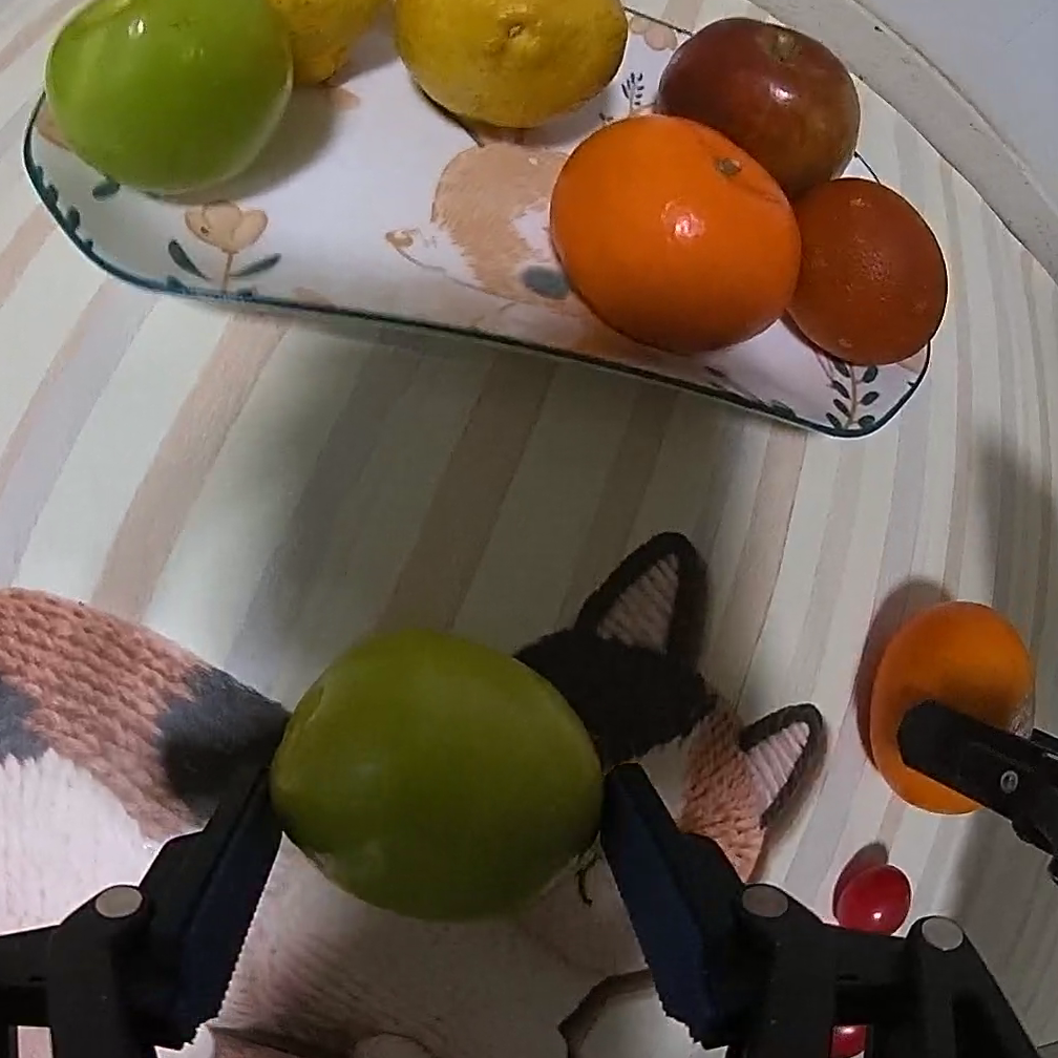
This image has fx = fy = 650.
With the origin at the green apple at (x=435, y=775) and x increasing to the right in the image, is the small round fruit at (x=674, y=235)'s x coordinate positive or negative? Return JSON.
Answer:
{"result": "positive"}
If objects are stored in an array ordered by image column, with index 0 at the left, which gets index 0: the small round fruit at (x=674, y=235) or the green apple? Return JSON.
Answer:
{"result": "the green apple"}
